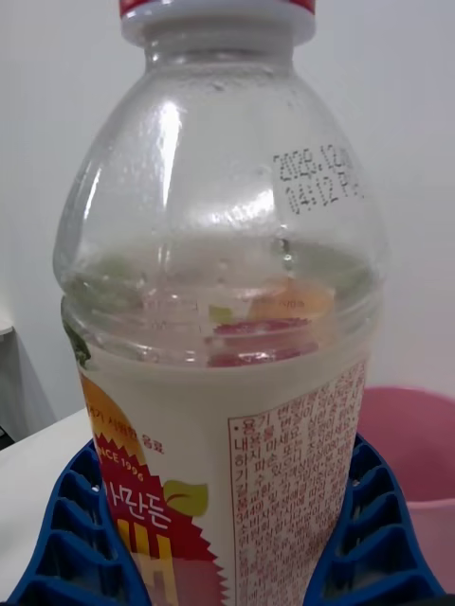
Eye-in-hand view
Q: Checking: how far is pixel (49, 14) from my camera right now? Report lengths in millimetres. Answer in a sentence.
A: In this image, the depth of pixel (49, 14) is roughly 647 mm.
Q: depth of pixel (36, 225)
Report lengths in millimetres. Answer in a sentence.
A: Along the camera's viewing axis, pixel (36, 225) is 978 mm out.
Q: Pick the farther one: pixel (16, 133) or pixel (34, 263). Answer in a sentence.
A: Checking pixel (16, 133) against pixel (34, 263), the farther from the camera turns out to be pixel (34, 263).
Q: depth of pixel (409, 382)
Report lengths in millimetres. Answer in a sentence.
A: From the lens, pixel (409, 382) is about 387 mm away.
